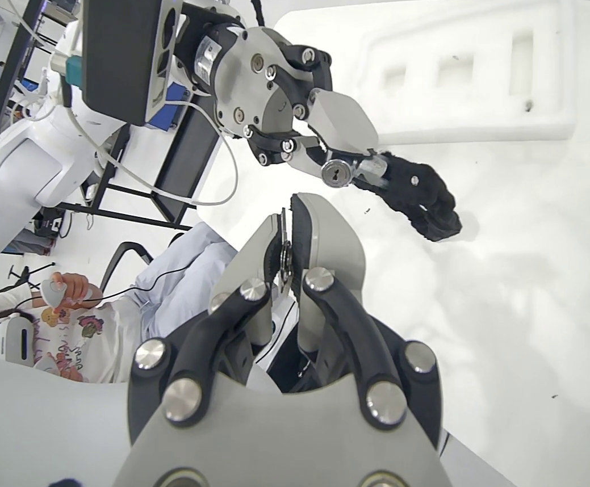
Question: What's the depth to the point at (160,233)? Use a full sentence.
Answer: In camera coordinates, the point at (160,233) has a depth of 196.6 cm.

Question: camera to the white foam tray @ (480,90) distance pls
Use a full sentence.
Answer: The white foam tray @ (480,90) is at a depth of 34.2 cm.

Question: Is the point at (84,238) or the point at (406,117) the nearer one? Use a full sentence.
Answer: Of the point at (84,238) and the point at (406,117), the shallower in depth is the point at (406,117).

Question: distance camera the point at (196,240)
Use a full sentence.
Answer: The point at (196,240) has a depth from the camera of 88.0 cm.

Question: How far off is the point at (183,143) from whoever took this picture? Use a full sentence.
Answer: Measured from the camera, the point at (183,143) is 125.8 cm away.

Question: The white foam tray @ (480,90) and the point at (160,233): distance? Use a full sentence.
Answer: Measured in 3D, the distance from the white foam tray @ (480,90) to the point at (160,233) is 205.0 cm.

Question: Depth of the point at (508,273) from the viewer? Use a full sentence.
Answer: The distance from the camera to the point at (508,273) is 33.7 cm.

